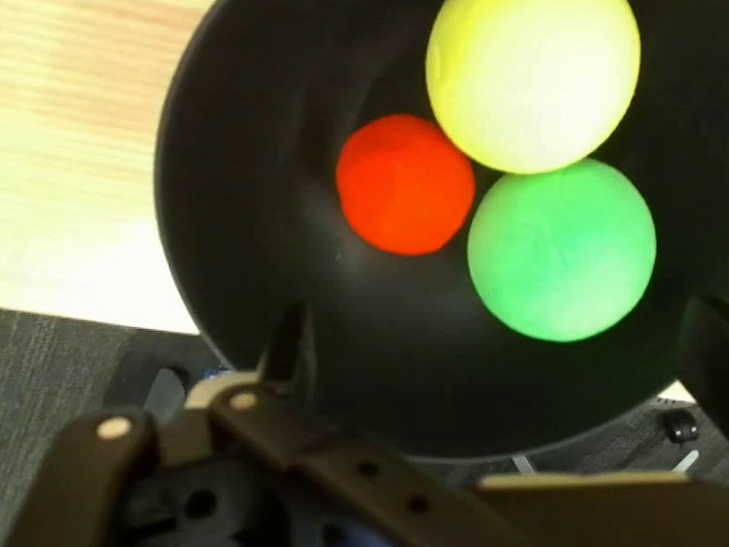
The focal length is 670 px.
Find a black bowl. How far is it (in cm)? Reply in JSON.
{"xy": [302, 67], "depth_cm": 20.1}
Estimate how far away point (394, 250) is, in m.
0.234
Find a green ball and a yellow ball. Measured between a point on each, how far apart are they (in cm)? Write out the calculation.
Green ball: at (560, 250), depth ≈ 19.2 cm
Yellow ball: at (532, 56), depth ≈ 16.8 cm
Difference in the image plane ≈ 4.9 cm
Depth difference = 19.2 - 16.8 = 2.4 cm
Total distance = sqrt(difference in the image plane^2 + depth difference^2) = sqrt(4.9^2 + 2.4^2) = 5.5 cm
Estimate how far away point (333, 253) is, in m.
0.238
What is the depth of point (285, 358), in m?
0.134
